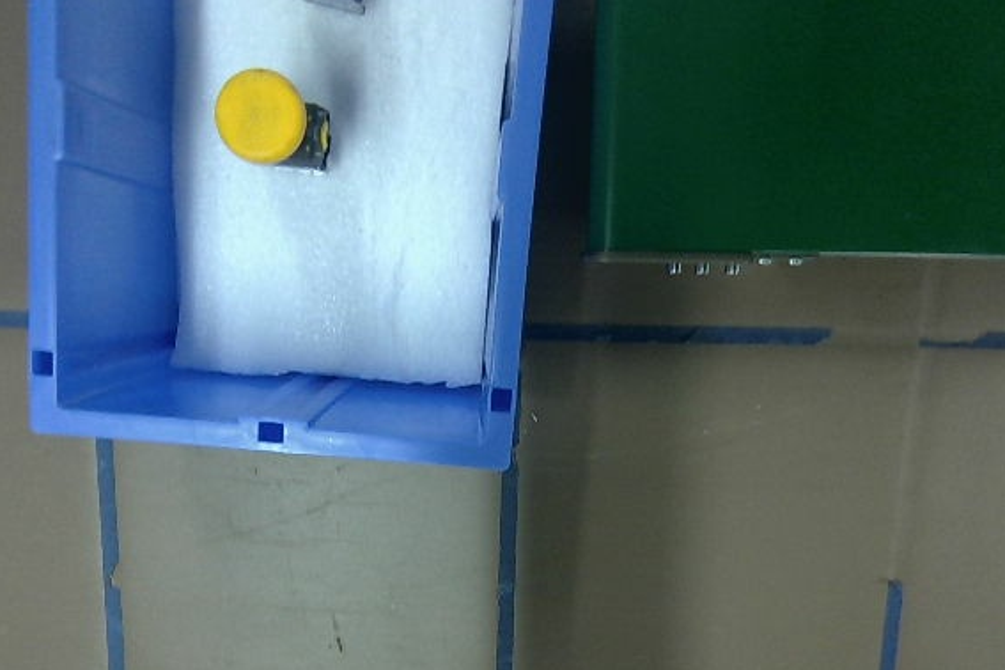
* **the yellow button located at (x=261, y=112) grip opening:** 3.9 cm
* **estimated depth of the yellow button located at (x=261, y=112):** 35.3 cm
